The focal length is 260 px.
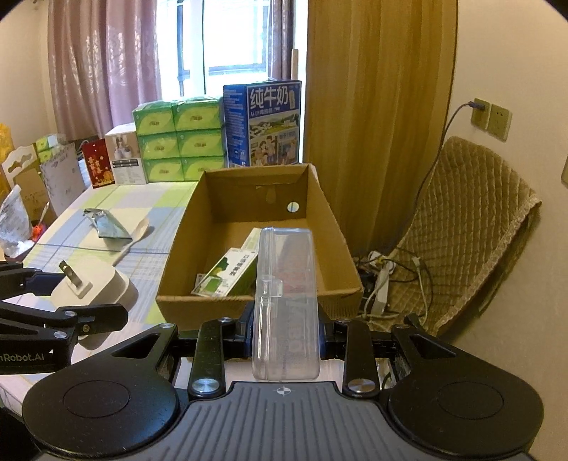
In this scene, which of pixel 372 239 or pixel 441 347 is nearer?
pixel 441 347

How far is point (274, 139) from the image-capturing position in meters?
0.73

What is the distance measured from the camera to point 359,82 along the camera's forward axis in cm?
68.3

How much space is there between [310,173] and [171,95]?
5.069 ft

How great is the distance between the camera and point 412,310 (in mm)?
792

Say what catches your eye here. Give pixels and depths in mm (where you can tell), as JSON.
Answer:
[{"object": "quilted chair", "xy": [472, 227], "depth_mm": 575}, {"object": "clear plastic case", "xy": [286, 309]}, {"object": "green-and-white packet", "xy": [227, 280], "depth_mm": 357}]

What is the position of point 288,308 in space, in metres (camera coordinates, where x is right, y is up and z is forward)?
(0.003, -0.026, 0.109)

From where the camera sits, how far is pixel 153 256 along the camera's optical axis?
19.73 inches

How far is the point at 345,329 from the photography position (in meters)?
0.10

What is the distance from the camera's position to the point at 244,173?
51.5cm

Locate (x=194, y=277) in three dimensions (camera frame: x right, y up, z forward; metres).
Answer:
(-0.135, -0.050, 0.395)

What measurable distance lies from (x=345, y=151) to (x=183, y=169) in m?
0.52

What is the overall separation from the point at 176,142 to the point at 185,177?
0.377 ft

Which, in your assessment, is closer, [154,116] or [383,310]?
[154,116]

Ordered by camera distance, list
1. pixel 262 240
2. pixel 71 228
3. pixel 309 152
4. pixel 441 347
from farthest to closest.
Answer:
pixel 309 152, pixel 71 228, pixel 262 240, pixel 441 347

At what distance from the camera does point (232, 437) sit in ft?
0.14

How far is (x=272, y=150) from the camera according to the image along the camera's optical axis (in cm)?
74.8

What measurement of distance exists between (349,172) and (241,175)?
494 millimetres
